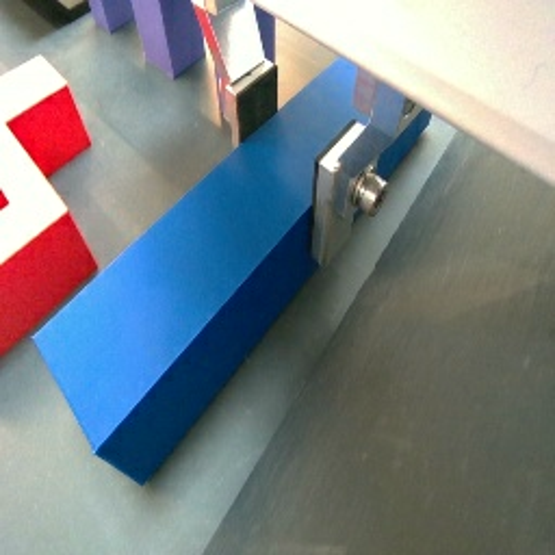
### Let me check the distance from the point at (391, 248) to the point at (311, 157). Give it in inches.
1.9

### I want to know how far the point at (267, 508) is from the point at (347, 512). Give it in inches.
1.0

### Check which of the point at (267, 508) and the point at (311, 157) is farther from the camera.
point at (311, 157)

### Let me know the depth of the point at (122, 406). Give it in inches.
3.6

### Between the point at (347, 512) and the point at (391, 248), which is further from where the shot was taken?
point at (391, 248)

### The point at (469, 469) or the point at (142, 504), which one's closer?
point at (469, 469)

